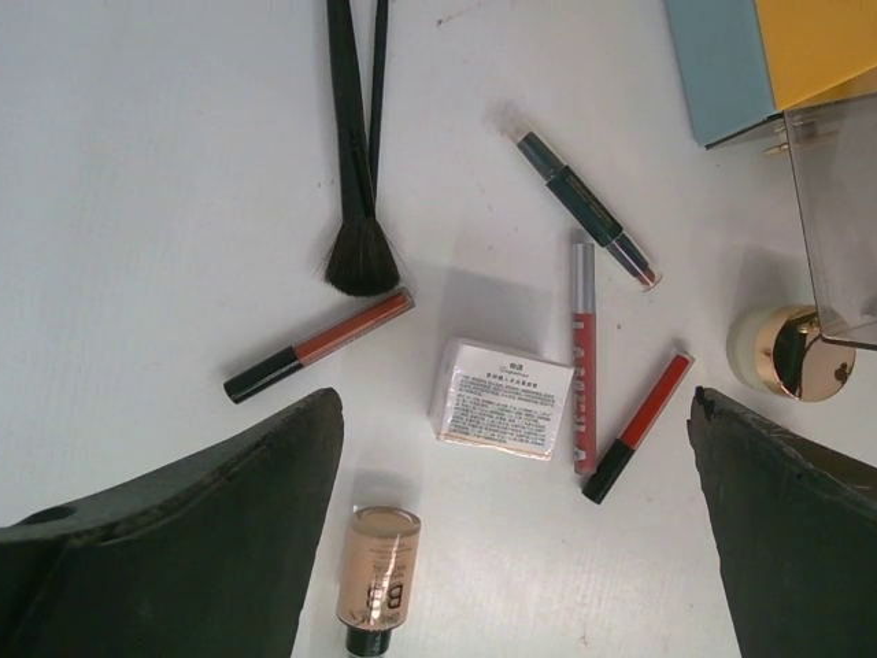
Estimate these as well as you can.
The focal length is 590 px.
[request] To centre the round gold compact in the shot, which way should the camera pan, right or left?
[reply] right
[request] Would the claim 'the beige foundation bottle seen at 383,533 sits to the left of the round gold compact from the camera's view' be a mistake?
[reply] no
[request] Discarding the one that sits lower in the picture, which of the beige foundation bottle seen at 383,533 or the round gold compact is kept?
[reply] the round gold compact
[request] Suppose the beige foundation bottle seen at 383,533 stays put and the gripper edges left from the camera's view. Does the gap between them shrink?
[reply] yes
